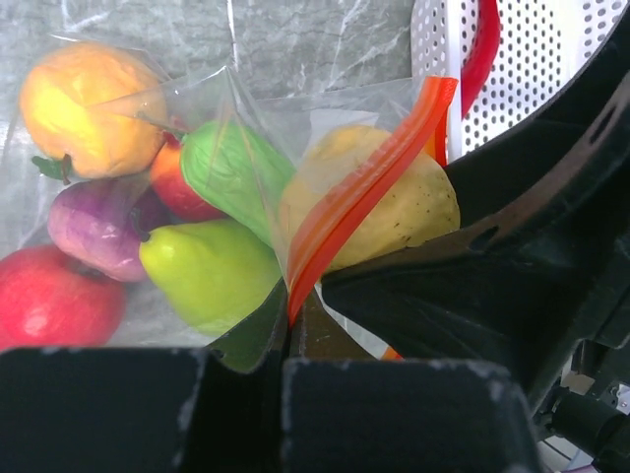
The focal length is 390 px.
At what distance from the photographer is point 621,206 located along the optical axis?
70 mm

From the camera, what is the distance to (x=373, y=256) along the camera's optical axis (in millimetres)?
141

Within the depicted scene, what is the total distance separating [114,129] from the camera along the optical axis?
8.60 inches

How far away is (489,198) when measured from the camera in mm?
172

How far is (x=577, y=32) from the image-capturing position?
0.382m

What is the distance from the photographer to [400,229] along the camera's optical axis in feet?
0.454

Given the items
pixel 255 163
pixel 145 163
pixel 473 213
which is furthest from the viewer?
pixel 145 163

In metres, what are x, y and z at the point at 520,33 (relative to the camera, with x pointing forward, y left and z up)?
(0.366, -0.198, 0.198)

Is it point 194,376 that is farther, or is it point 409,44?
point 409,44

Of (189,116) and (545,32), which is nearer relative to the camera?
(189,116)

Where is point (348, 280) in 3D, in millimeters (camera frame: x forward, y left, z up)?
(136, -12, -15)

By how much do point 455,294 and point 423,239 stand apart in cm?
3.6

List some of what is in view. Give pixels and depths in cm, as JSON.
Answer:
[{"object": "green pear", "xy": [207, 276], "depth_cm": 20.9}, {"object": "red apple", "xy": [49, 305], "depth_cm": 21.5}, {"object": "orange-red zipper", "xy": [364, 187], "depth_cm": 12.3}]

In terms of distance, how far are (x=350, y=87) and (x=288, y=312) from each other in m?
0.268

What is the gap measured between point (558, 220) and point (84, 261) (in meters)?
0.244

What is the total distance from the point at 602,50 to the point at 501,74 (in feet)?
0.893

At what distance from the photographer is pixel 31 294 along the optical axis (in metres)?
0.214

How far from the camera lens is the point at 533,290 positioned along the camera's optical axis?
0.092m
